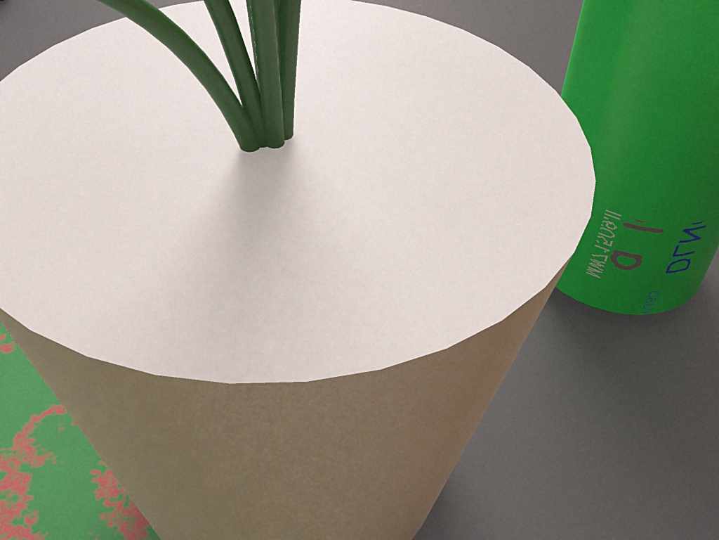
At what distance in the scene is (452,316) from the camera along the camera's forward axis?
0.126m

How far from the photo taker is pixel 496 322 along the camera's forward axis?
4.95 inches

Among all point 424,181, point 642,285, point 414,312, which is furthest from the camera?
point 642,285

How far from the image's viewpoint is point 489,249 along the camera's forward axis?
0.138 meters

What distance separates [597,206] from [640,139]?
2.9 cm

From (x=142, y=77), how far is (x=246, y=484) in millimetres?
91

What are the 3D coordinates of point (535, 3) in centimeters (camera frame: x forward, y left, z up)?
(47.0, -10.4, 15.8)

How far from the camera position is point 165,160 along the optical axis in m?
0.154

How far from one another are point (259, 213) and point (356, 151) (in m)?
0.026

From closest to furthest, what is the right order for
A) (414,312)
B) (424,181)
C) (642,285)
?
(414,312)
(424,181)
(642,285)

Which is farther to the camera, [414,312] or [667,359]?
[667,359]

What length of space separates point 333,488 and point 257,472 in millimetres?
18

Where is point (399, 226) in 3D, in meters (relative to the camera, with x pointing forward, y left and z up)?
(0.142, -0.007, 0.008)

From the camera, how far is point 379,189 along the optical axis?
0.149 metres

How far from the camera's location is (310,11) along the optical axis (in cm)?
20.1

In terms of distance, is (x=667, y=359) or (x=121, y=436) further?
(x=667, y=359)

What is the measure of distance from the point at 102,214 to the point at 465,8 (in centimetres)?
36.7

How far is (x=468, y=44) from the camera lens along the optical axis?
19.1 centimetres

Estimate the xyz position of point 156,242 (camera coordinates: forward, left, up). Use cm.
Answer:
(13.7, 3.5, 0.5)

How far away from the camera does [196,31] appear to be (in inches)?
7.54

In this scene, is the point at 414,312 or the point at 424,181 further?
the point at 424,181

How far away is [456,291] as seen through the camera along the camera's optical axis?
0.130 meters

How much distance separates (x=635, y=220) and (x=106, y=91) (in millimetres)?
165
